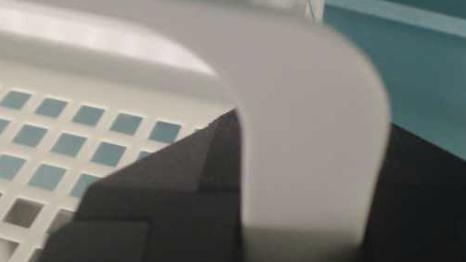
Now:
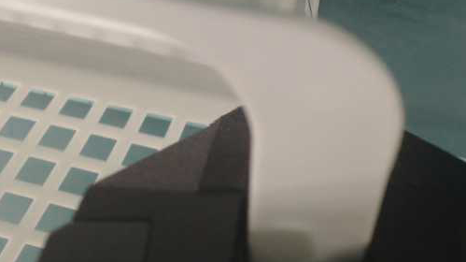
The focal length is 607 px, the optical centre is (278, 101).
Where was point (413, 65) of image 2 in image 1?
out of view
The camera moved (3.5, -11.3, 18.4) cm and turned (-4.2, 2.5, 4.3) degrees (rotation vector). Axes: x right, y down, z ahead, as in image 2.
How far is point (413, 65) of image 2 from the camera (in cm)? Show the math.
In image 1: out of view, so can't triangulate
Depth by eye ~ 20.4 cm
